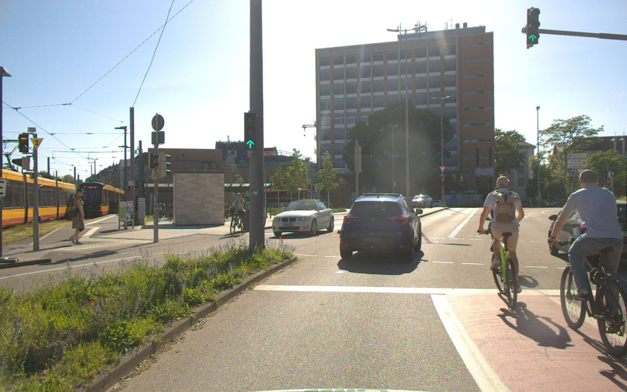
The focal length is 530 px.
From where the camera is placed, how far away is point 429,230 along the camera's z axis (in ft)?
77.1

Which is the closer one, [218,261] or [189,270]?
[189,270]

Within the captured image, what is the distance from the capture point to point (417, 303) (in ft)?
25.6

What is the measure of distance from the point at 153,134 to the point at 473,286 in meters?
14.3

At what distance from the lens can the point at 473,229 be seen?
23981 millimetres

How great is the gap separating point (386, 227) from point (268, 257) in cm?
282

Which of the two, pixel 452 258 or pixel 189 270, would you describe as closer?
pixel 189 270

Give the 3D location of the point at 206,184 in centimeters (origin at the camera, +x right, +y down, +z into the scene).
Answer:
(-631, -48, 2978)

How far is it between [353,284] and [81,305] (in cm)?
473

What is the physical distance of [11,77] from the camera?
13.5 m

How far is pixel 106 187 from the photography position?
5265 cm

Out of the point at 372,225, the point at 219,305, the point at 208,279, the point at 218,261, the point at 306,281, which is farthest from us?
the point at 372,225

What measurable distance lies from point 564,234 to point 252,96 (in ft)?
25.3

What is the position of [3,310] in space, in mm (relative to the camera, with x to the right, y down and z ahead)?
(-3365, 1192, 5623)

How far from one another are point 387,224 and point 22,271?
8.27 metres

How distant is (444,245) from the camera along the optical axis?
16.6m

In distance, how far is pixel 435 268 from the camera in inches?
453

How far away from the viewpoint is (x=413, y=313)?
23.4 feet

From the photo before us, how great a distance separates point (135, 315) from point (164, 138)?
50.3 ft

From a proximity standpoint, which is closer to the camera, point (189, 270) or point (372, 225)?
point (189, 270)

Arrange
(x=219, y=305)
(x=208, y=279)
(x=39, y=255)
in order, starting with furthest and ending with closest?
(x=39, y=255) → (x=208, y=279) → (x=219, y=305)

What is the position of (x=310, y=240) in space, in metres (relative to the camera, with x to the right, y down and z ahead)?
(-0.30, 1.57, 18.13)

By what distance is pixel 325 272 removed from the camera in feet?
34.7
